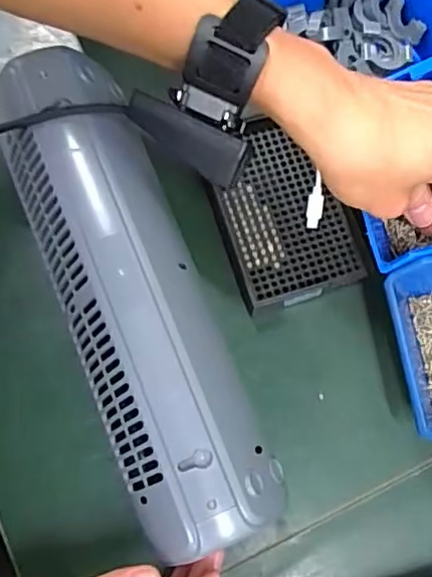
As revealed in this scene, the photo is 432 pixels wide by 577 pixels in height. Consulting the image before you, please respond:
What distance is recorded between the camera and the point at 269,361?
40.3 centimetres

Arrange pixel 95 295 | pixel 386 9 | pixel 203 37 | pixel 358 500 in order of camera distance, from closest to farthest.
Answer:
pixel 203 37 → pixel 95 295 → pixel 358 500 → pixel 386 9

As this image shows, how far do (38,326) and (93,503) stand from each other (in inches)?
4.77

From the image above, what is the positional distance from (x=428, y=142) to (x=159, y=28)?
150 millimetres

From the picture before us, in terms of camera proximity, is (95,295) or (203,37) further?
(95,295)

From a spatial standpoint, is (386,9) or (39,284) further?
(386,9)

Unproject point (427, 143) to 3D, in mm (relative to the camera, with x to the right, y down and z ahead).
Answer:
(113, -78, 312)

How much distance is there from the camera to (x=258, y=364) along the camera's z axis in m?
0.403

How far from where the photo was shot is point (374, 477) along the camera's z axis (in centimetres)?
38.1

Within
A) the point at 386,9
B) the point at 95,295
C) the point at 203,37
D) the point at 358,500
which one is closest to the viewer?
the point at 203,37

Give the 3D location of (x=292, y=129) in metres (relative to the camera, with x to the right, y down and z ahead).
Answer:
(0.040, -0.082, 0.308)

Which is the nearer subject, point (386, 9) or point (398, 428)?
point (398, 428)

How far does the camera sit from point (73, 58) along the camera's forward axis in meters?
0.378

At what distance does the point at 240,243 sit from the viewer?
41.2 centimetres

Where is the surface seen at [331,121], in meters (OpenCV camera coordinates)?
(0.059, -0.085, 0.302)

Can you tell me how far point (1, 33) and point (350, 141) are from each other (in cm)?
31.6

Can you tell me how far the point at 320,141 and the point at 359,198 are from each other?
0.155ft

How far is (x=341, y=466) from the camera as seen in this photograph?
38.1cm

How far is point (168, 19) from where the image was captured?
294 millimetres

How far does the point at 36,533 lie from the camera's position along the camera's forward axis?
371 mm

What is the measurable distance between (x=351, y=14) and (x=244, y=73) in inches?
8.71

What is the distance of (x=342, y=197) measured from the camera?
13.33 inches

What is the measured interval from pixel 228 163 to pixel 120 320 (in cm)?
10.5
